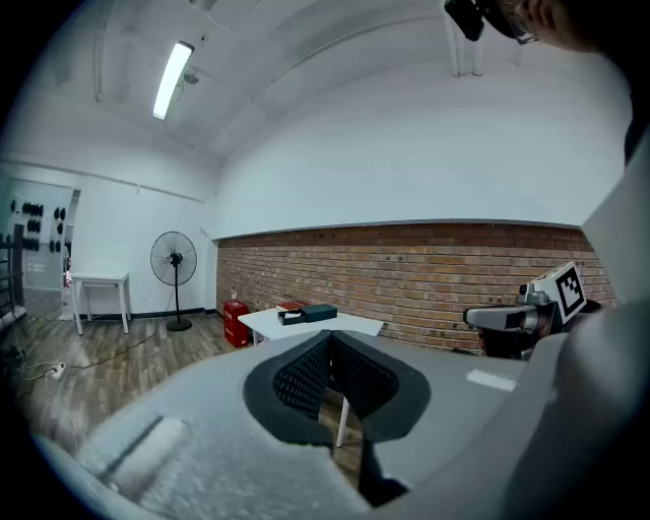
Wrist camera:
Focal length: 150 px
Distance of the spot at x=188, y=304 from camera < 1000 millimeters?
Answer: No
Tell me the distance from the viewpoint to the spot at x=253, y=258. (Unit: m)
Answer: Its depth is about 1.882 meters.
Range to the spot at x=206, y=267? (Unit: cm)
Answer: 249.9 centimeters or so.
